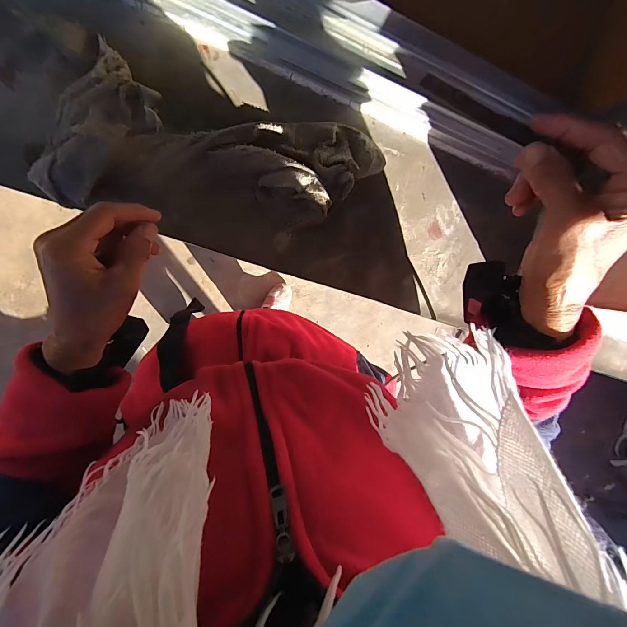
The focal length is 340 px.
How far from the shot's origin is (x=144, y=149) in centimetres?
31.6

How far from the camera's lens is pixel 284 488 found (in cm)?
19.2

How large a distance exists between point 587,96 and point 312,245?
1.196 ft

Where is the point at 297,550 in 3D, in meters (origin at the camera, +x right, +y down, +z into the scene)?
(-0.008, 0.114, 0.163)

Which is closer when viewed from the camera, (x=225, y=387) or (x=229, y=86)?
(x=225, y=387)

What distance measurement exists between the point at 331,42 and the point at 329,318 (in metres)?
1.129

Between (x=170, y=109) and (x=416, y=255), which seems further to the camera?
(x=416, y=255)

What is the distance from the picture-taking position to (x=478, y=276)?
28.9 centimetres

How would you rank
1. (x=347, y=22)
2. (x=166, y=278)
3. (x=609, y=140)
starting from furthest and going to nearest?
(x=166, y=278) → (x=347, y=22) → (x=609, y=140)

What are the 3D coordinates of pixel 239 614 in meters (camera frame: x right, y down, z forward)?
(-0.030, 0.122, 0.137)

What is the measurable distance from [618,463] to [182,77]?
2269mm

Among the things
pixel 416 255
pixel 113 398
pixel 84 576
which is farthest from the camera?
pixel 416 255

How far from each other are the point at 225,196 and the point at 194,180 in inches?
1.28

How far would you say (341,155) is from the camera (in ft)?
1.172

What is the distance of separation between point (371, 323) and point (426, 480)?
1.393 metres

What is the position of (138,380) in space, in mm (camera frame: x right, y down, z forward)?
(-248, 94, 478)

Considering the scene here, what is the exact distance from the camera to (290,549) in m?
0.164

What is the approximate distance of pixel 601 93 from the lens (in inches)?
14.86

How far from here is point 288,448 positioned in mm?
219

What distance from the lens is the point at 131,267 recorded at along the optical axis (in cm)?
26.4

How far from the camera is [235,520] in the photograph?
0.175 metres

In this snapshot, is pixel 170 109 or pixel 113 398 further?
pixel 170 109

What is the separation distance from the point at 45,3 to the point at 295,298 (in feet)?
3.695
